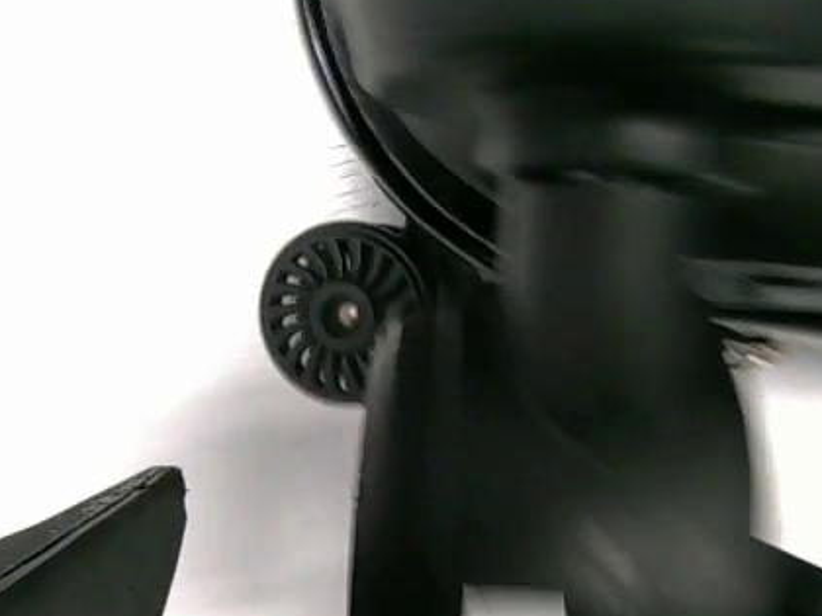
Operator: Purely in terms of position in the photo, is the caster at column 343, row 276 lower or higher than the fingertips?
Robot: The caster at column 343, row 276 is higher in the photo.
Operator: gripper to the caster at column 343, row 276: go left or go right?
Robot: Left, I think.
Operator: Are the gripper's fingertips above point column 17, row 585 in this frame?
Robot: Yes.
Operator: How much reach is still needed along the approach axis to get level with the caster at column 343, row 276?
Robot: The caster at column 343, row 276: 10.1 cm.
